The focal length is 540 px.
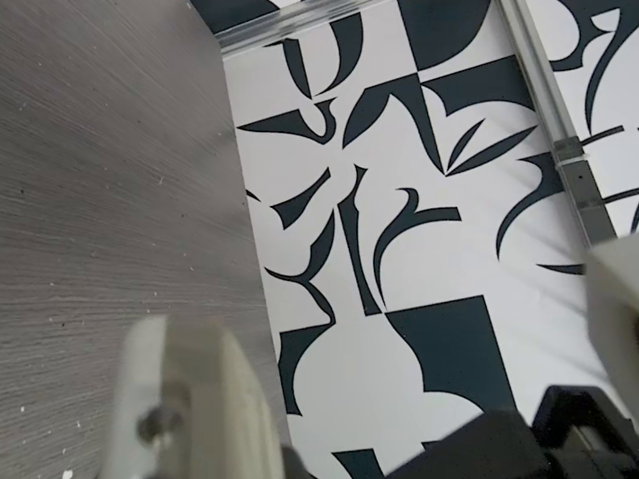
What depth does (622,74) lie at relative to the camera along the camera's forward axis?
0.841 m

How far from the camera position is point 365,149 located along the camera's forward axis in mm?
878

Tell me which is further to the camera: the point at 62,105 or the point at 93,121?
the point at 93,121

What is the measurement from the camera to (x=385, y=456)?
824mm

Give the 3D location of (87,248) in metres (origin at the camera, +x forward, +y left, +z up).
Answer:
(0.346, 0.157, -0.006)

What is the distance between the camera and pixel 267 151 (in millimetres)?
900

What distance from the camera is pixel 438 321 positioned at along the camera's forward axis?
83.5cm

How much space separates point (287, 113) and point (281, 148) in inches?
2.27

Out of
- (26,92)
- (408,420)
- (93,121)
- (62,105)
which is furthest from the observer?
(408,420)

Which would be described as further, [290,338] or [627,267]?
[290,338]

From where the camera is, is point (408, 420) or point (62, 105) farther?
point (408, 420)

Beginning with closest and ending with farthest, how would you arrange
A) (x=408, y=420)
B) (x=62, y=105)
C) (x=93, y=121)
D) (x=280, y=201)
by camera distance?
(x=62, y=105), (x=93, y=121), (x=408, y=420), (x=280, y=201)

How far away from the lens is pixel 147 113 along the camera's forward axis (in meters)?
0.500

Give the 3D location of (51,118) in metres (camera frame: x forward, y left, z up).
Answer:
(0.327, 0.178, 0.075)

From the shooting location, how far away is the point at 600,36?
852mm

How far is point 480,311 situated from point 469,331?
3.0 centimetres

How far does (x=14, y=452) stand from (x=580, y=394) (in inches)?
9.26

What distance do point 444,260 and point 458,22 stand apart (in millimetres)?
348

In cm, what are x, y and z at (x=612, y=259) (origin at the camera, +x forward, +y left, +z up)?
(10.3, -4.6, -0.2)

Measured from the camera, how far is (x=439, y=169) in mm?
858

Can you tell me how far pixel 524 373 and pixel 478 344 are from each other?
0.062 meters

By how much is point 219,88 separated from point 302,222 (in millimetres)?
238

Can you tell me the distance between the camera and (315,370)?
850 mm
